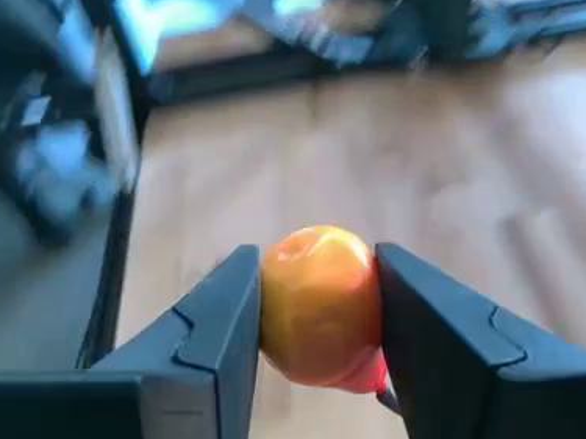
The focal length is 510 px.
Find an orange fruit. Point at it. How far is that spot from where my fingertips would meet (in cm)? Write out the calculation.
Where the fingertips would meet: at (324, 260), depth ≈ 10.9 cm
Orange fruit: at (319, 339), depth ≈ 9.3 cm
Ahead = object depth − fingertip depth = 9.3 − 10.9 = -1.6 cm
Right of the fingertips ≈ -0.2 cm
Down from the fingertips ≈ 1.2 cm
Straight-line distance = √(ahead² + right² + down²) = √((-1.6)² + (-0.2)² + 1.2²) = 2.0 cm
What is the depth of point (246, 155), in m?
0.513
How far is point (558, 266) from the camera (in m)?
0.376
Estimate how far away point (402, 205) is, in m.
0.439
